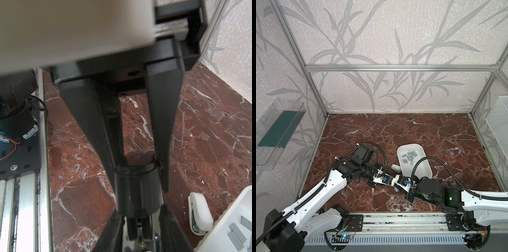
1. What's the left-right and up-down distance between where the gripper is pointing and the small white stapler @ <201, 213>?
10 centimetres to the right, then 14 centimetres down
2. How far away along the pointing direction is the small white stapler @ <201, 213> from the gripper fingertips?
9 centimetres
